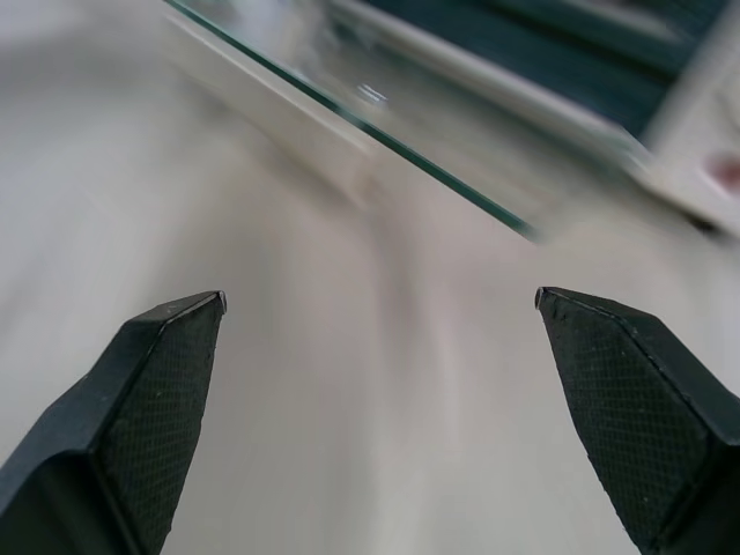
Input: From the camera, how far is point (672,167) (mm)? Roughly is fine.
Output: I'd estimate 219 mm.
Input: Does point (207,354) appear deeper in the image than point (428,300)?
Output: no
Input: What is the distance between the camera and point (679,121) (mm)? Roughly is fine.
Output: It's 208 mm away.
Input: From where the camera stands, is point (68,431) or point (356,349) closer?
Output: I'd say point (68,431).
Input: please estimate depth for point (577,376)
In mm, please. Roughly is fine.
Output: Estimated at 86 mm.
